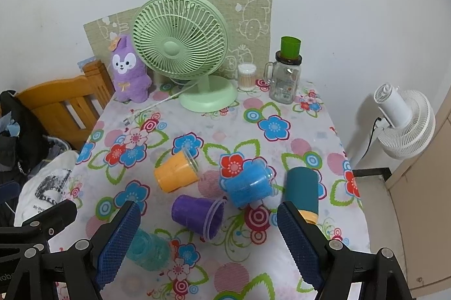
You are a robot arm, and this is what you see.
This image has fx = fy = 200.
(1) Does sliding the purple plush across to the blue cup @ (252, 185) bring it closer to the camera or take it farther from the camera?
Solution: closer
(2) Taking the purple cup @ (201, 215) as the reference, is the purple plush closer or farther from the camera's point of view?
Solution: farther
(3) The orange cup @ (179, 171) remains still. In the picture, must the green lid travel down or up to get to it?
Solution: down
